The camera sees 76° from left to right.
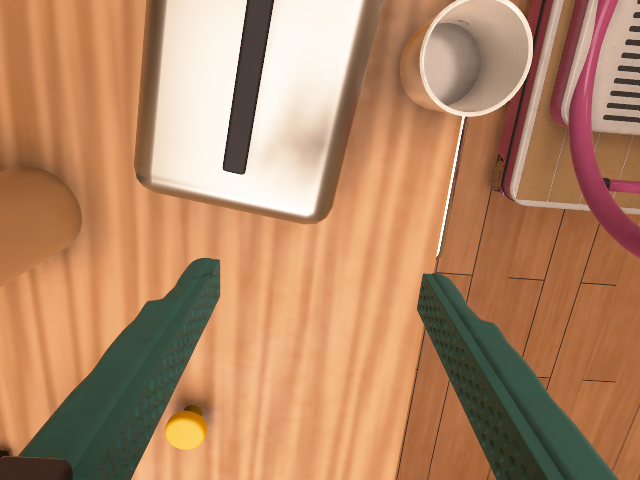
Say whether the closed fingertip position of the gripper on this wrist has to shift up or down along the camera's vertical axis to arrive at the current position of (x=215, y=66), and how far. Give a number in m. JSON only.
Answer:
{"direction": "up", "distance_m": 0.122}

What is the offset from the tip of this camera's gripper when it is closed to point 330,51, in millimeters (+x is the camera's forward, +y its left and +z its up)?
(76, -6, 130)

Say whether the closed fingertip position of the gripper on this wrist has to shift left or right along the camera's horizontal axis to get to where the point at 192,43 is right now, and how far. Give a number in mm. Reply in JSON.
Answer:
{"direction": "left", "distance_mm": 75}

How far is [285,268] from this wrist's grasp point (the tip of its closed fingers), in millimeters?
266

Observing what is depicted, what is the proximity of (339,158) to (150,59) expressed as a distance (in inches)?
5.10

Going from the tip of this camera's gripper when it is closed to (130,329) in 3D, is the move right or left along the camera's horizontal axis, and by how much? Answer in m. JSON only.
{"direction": "left", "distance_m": 0.051}

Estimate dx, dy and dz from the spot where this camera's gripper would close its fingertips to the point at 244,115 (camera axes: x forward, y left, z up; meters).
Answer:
(0.083, 0.046, 0.094)

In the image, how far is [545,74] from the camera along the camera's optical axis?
1049mm

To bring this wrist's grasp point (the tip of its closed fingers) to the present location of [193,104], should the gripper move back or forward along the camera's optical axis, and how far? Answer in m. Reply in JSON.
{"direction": "forward", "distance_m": 0.086}

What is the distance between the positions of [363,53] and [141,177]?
0.163 metres

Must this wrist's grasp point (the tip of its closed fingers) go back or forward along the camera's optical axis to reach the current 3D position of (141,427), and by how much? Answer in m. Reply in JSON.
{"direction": "back", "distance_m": 0.078}

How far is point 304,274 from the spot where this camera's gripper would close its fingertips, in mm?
267

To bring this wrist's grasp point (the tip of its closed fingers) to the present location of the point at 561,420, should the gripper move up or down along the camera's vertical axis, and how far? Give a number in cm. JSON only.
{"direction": "down", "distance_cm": 2.1}

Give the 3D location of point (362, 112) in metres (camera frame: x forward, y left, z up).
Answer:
(0.379, -0.039, 0.118)

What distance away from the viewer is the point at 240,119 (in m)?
0.251

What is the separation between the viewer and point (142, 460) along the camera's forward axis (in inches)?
20.36

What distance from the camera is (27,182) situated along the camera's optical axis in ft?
1.184

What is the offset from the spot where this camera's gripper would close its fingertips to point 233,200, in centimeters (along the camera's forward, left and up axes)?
(10.8, 5.8, 4.5)

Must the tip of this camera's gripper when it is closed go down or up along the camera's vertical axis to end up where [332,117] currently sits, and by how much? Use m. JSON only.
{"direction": "up", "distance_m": 0.095}

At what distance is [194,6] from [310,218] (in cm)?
14.4
